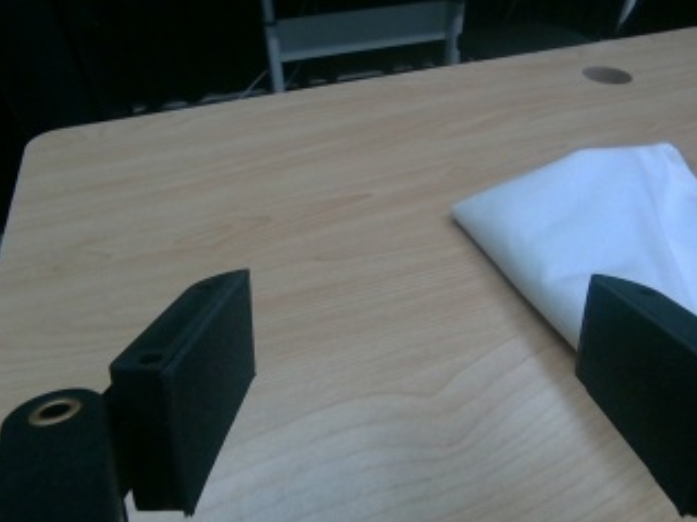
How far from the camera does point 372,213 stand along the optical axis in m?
0.323

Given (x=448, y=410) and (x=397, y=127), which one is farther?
(x=397, y=127)

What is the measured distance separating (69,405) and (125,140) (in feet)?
1.301

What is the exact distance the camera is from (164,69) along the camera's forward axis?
1957mm

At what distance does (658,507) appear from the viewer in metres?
0.177

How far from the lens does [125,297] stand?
274 millimetres

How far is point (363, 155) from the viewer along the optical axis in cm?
38.1

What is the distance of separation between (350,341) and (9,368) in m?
0.167

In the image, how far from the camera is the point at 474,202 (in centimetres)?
29.7

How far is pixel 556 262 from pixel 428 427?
0.108m

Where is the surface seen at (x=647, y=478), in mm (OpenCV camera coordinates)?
(120, 88, 186)

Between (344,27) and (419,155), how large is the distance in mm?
1618

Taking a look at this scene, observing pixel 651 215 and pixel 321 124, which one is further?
pixel 321 124

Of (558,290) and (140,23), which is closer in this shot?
(558,290)

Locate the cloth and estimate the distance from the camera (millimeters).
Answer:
(678,244), 254 millimeters

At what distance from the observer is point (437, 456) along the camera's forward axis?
19.7cm

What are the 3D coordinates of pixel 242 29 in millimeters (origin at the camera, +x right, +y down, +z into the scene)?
(-425, -929, 1948)

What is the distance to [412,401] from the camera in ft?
0.711
